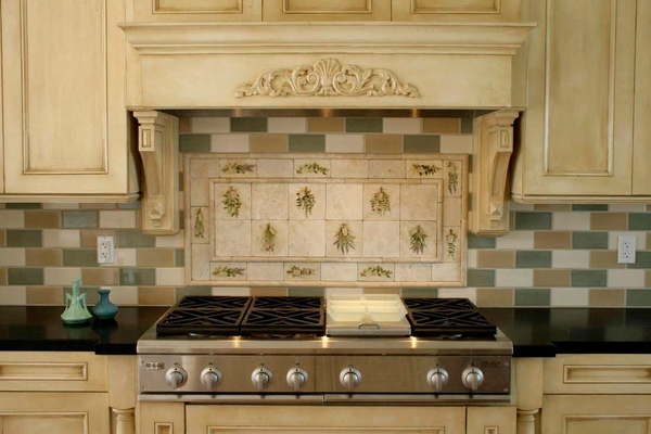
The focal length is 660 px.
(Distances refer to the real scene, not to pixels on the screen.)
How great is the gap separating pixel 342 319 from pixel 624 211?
125cm

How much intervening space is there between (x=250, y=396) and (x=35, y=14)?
1.45 m

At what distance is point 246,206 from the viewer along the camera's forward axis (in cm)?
259

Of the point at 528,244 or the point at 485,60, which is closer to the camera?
the point at 485,60

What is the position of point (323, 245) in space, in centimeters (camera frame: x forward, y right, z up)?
(260, -1, -11)

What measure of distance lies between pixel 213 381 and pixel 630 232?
1715 mm

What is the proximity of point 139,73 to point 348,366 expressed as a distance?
1.17 meters

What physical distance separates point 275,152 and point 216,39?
61 centimetres

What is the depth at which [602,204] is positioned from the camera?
246 cm

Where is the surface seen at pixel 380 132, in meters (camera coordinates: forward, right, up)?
(2.57, 0.21, 0.33)

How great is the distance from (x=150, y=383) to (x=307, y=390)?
0.48 meters

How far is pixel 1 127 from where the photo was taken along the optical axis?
226 cm

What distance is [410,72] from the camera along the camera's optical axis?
208 centimetres

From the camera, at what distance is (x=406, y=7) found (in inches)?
85.7

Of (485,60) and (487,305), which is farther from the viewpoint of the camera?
(487,305)

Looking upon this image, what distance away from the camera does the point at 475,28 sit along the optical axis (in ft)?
6.66

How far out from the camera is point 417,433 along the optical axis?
2047mm

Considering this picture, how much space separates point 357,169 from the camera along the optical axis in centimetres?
258

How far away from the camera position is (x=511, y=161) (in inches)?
92.7

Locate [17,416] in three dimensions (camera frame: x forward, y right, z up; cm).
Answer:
(211, -98, -63)
